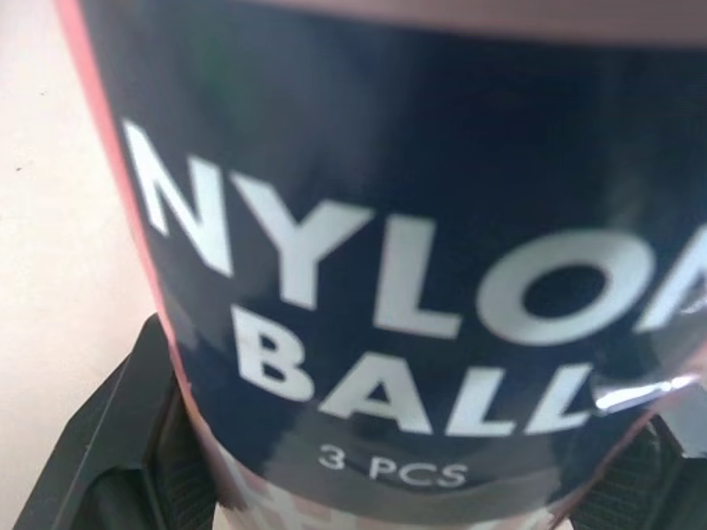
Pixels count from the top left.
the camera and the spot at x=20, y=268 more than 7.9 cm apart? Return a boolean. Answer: true
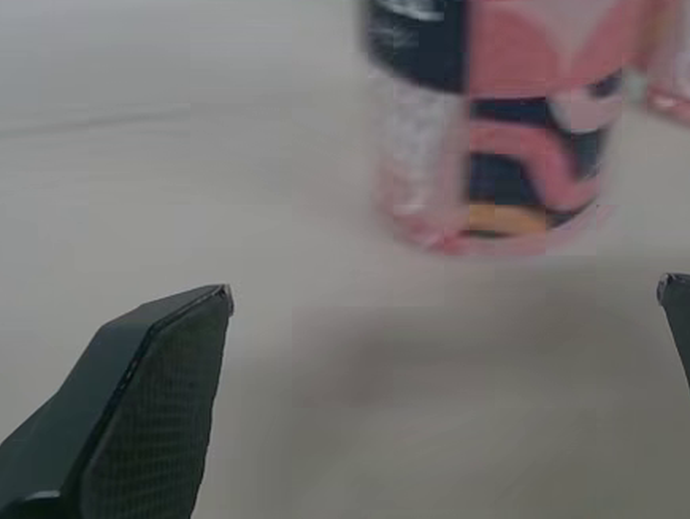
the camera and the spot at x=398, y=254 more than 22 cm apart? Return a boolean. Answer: false
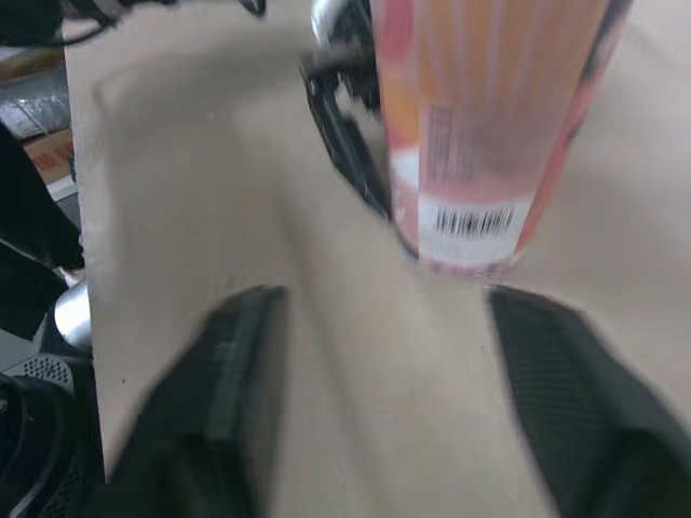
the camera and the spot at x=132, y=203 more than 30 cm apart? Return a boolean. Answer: false
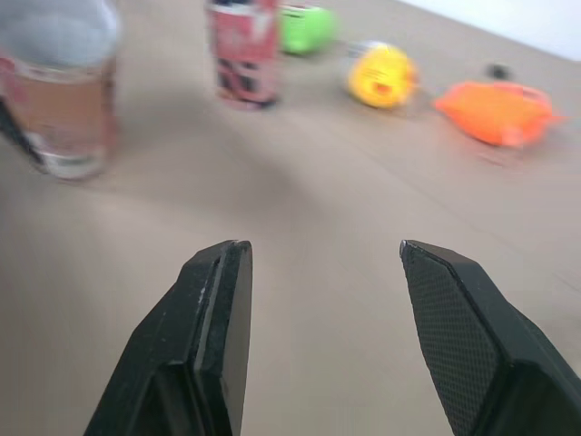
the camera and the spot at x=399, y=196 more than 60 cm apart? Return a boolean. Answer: false
